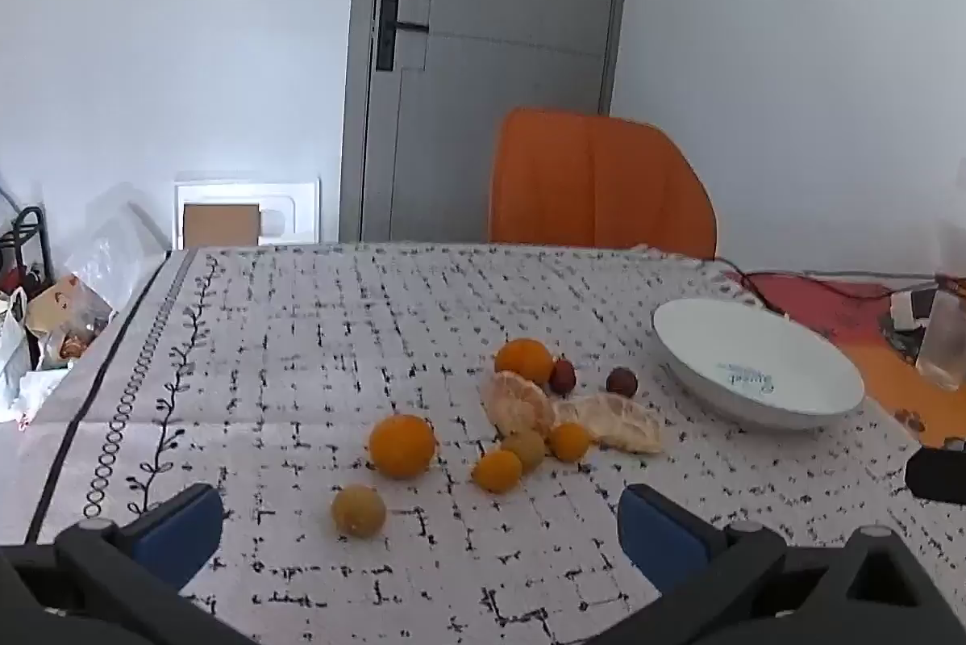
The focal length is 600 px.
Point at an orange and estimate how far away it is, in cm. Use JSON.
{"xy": [404, 442], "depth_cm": 33.7}
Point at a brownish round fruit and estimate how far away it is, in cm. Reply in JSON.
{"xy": [359, 512], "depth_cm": 29.5}
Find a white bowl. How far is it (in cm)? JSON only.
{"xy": [758, 366], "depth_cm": 50.1}
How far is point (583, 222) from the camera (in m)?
1.02
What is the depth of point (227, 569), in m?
0.27
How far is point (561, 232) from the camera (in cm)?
98.8
